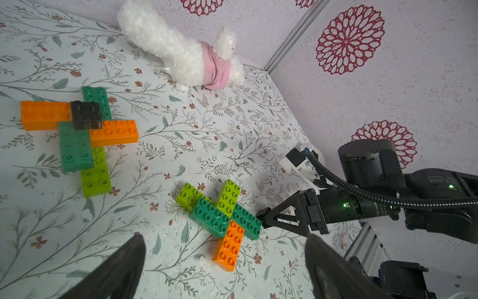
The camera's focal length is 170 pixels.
After turning the image 90 degrees clockwise, is the lime green brick at (228, 196) above or below the orange brick at (42, 114)?
(A) below (B) above
Answer: (A)
To push the lime green brick at (228, 196) away from the orange brick at (42, 114), which side of the lime green brick at (228, 196) does my hand go on, right or left, from the camera's view?
(A) left (B) right
Answer: (A)
Cutting away the image from the bottom up, is the orange brick at (42, 114) gone before the lime green brick at (228, 196)?
(A) yes (B) no
Answer: (B)
